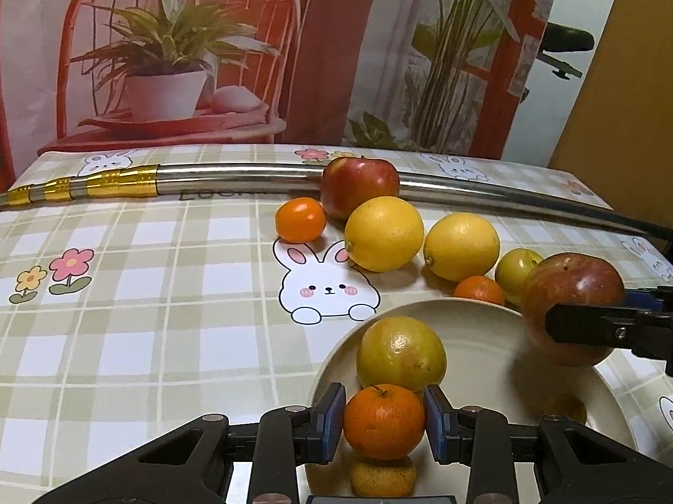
1. Order the red apple at (565, 278) and the tangerine at (301, 221) by distance to the camera: which is closest? Answer in a sentence.
The red apple is in front.
2. Does the tangerine at (301, 221) surpass 20 millimeters in width? True or false?
True.
3. the depth at the plate at (496, 368)? Use mm. Answer in a sentence.
It's 235 millimeters away.
